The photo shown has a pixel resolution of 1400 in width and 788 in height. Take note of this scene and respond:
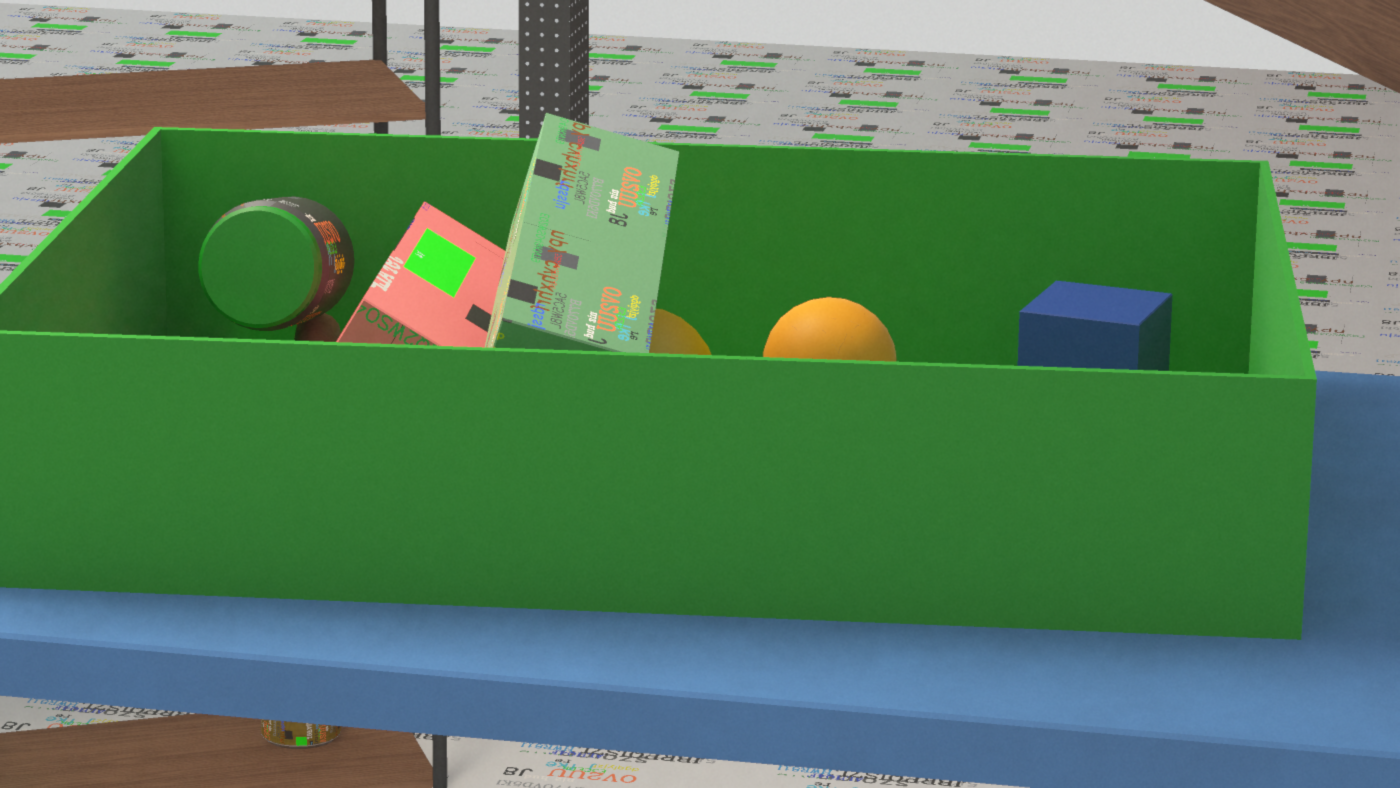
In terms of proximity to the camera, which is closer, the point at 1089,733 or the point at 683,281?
the point at 1089,733

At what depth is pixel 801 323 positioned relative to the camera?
1.943 meters

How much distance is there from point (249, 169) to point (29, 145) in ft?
12.595

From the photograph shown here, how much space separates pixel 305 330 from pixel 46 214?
3.478 meters

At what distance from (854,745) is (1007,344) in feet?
1.646

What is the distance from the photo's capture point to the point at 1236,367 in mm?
2074

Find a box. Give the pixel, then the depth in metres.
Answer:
(585, 243), 1.818 metres

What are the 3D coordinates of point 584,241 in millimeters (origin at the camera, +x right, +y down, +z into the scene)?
(-55, -72, 1820)

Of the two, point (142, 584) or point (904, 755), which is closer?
point (904, 755)

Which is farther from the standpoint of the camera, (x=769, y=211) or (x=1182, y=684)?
(x=769, y=211)

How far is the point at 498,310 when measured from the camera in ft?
5.929

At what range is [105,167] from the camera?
5714mm

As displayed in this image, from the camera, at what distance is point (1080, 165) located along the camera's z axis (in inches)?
80.66

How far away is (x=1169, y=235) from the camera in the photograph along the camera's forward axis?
205.6 cm

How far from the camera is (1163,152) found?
19.263 ft

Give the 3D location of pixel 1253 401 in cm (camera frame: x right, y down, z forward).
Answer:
(24.0, 0.3, 166.8)

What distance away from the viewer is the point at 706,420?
1.693m

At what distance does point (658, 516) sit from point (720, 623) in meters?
0.055
